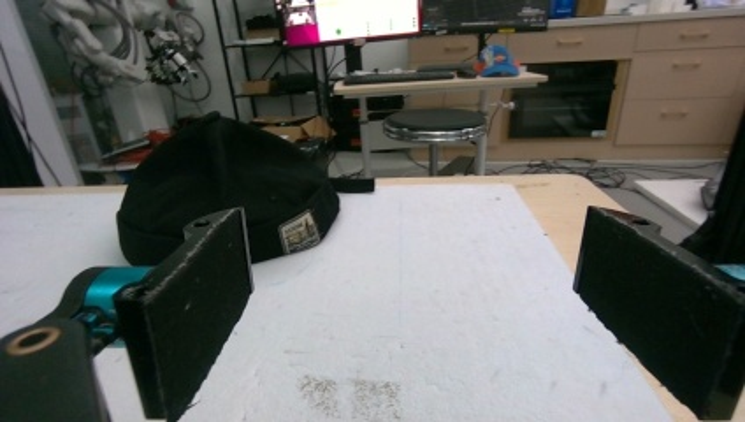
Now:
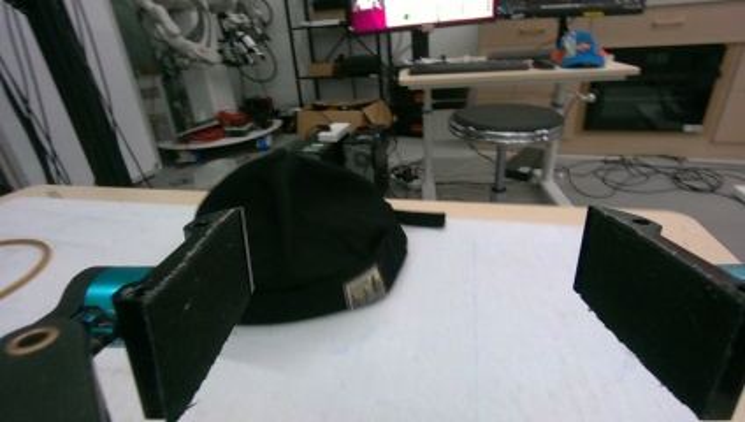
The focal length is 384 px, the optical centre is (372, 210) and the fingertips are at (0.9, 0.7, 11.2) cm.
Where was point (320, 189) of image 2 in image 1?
[254, 151]
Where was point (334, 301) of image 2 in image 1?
[273, 245]
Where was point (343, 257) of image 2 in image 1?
[278, 205]
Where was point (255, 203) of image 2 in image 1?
[190, 164]
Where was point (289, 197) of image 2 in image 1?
[223, 154]
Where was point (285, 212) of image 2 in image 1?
[220, 166]
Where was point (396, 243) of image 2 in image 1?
[328, 197]
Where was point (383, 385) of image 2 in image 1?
[318, 303]
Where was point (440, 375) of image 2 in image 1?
[369, 291]
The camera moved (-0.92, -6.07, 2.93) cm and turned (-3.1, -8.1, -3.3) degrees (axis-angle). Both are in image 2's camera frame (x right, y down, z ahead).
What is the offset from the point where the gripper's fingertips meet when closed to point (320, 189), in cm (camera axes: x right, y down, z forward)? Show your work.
Same point in image 1: (254, 151)
Lens distortion: small
Without the rotation = (254, 151) rotated by (3.1, 8.1, 3.3) degrees = (314, 127)
Disparity in y = 127 - 189 = -62 px
Pixels from centre = 127 - 210 = -83 px
Depth = (focal length * move down - pixels from centre * move ahead) / disparity = (384 * (-6.07) - (-83) * 2.93) / (-62) = (-2330.88 - (-243.19)) / (-62) = -2087.69 / (-62) = 33.7 cm
Right of the camera = (x - centre x) * depth / focal length = (320 - 372) * 33.7 / 384 = -4.6 cm
Down from the camera = (y - centre y) * depth / focal length = (189 - 210) * 33.7 / 384 = -1.8 cm
Offset = (right, down, depth) - fingertips = (-4.6, -1.8, 33.7) - (0.9, 0.7, 11.2) = (-5.5, -2.5, 22.5) cm
If I closed now, would that point be between the fingertips? no
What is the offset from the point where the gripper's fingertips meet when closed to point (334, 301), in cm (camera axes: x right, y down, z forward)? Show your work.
Same point in image 1: (273, 245)
Lens distortion: small
Without the rotation = (273, 245) rotated by (3.1, 8.1, 3.3) degrees = (328, 219)
Disparity in y = 219 - 301 = -82 px
Pixels from centre = 219 - 210 = 9 px
Depth = (focal length * move down - pixels from centre * move ahead) / disparity = (384 * (-6.07) - 9 * 2.93) / (-82) = (-2330.88 - 26.37) / (-82) = -2357.25 / (-82) = 28.7 cm
Right of the camera = (x - centre x) * depth / focal length = (334 - 372) * 28.7 / 384 = -2.8 cm
Down from the camera = (y - centre y) * depth / focal length = (301 - 210) * 28.7 / 384 = 6.8 cm
Offset = (right, down, depth) - fingertips = (-2.8, 6.8, 28.7) - (0.9, 0.7, 11.2) = (-3.7, 6.1, 17.5) cm
If I closed now, would that point be between the fingertips? no
